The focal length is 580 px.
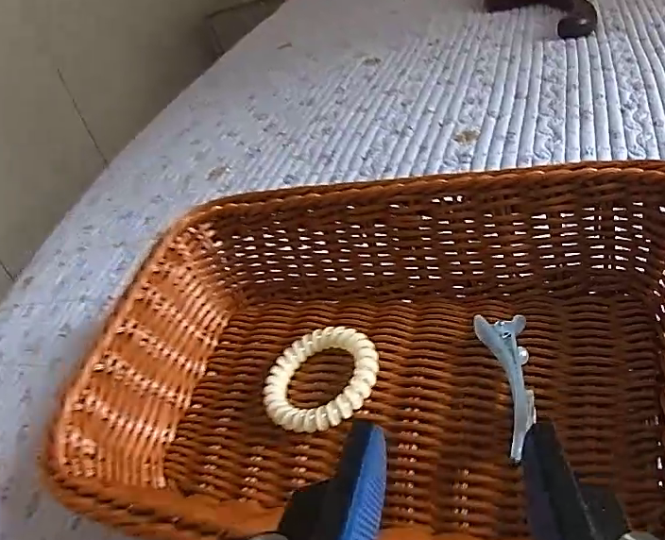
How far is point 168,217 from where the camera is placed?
1.576 feet

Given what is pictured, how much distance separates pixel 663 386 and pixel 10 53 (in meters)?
1.400

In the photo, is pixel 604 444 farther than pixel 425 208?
No

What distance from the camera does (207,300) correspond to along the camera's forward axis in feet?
1.073

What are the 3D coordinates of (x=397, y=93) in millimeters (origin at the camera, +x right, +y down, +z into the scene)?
(55, -162, 516)

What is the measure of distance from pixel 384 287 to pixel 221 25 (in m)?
1.652

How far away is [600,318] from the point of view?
9.43 inches

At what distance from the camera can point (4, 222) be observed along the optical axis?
3.802 feet

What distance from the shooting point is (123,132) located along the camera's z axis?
4.836 ft

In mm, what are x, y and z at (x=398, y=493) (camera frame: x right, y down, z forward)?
(23, 87, 215)

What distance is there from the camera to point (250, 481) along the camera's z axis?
9.62 inches

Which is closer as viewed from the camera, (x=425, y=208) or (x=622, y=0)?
(x=425, y=208)

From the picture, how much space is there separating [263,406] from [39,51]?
130.0 cm

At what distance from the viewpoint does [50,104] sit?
1.254m

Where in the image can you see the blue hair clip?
(521,413)

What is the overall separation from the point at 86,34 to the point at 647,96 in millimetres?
1383

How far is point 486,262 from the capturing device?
0.888ft
